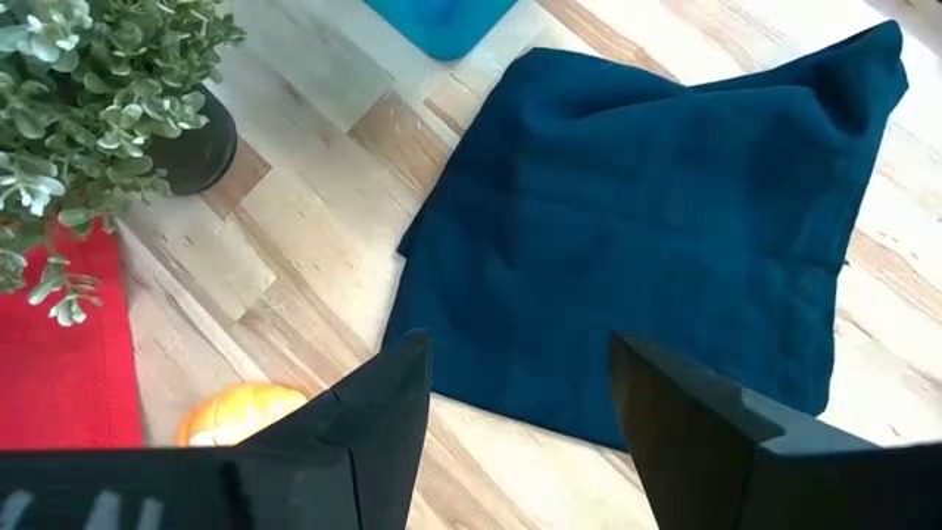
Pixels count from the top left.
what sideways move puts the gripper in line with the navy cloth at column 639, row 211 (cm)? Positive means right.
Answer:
7.3
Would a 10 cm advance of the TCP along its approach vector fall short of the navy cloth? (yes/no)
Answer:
Yes
